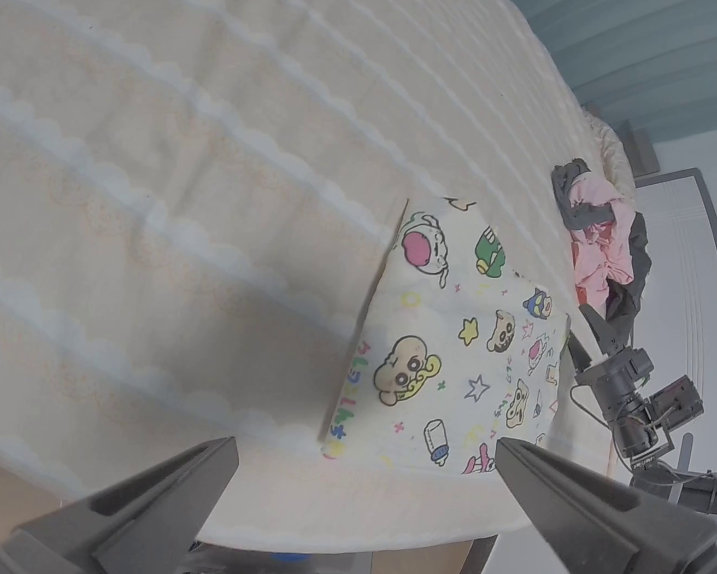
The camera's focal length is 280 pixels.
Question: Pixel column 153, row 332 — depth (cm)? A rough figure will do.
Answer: Pixel column 153, row 332 sits about 12 centimeters away.

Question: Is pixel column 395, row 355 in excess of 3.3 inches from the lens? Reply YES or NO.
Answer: YES

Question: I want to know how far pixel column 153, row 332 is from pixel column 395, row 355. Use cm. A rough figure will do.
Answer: Around 14 centimeters.

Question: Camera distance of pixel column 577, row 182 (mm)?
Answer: It's roughly 460 millimeters from the lens.

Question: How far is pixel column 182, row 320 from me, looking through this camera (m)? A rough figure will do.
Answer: It's about 0.13 meters away.

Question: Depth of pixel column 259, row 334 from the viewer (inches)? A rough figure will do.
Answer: About 6 inches.

